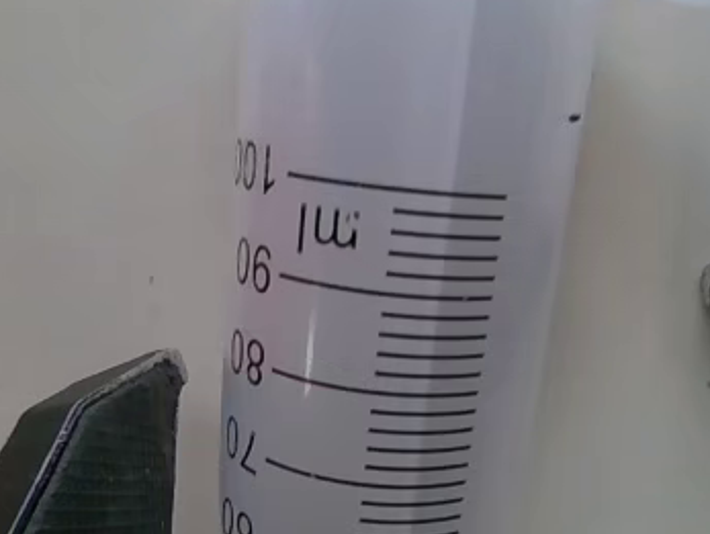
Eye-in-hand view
Tell which is farther away: the point at (608, 402) or the point at (375, 262).
The point at (608, 402).

What's the range from the camera to the point at (309, 389) in cm?
It's about 8.3 cm away.

depth from camera for the point at (146, 475)
Measure in cm.
Close to 9.1 cm.

At what distance from the camera does the point at (160, 371) appear in cm?
I'd say 9.8 cm.

What depth does the camera see the point at (309, 187) at in cm?
8.0 cm.

